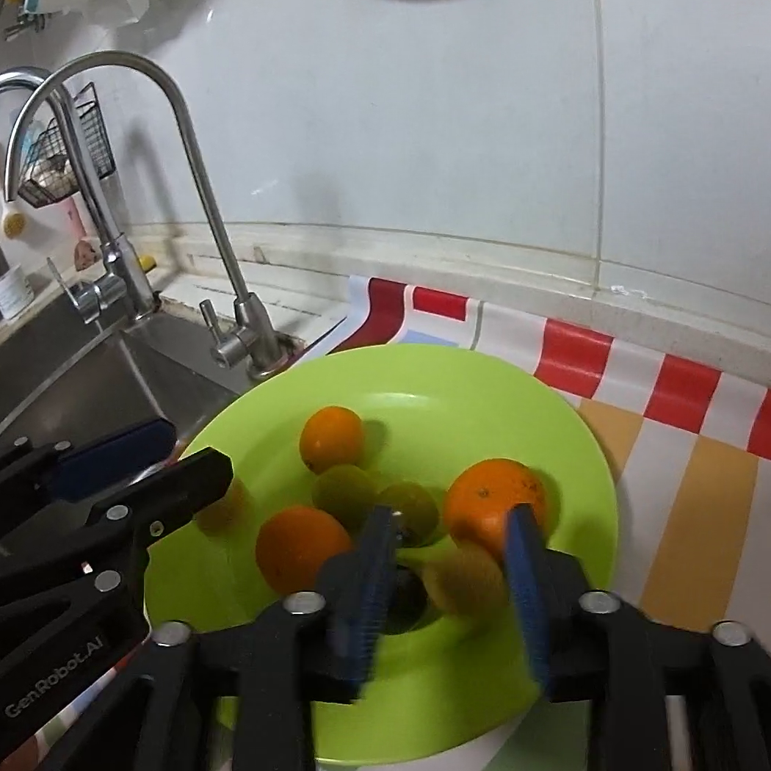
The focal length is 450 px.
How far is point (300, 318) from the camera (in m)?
0.353
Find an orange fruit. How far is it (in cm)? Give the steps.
Position in the image: (478, 501)
Edges: (451, 534), (539, 481)
Span in pixels = √((539 - 451)² + (534 - 481)²) = 103 px
True span ≈ 3.9 cm
Distance = focal length × true span / span in pixels = 450 × 3.9 / 103 = 17.0 cm
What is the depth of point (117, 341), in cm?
43.0
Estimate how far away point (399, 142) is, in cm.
25.6
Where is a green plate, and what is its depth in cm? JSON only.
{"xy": [437, 409], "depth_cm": 23.8}
